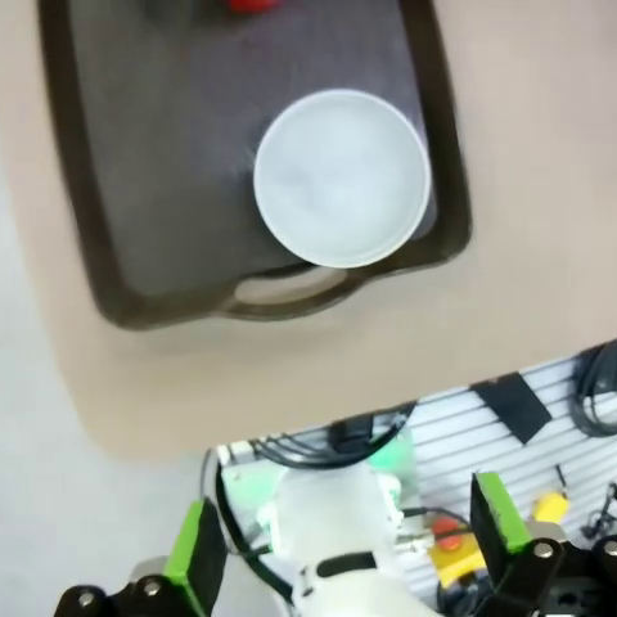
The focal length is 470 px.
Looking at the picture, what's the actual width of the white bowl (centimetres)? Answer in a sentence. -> I'd say 12.4cm.
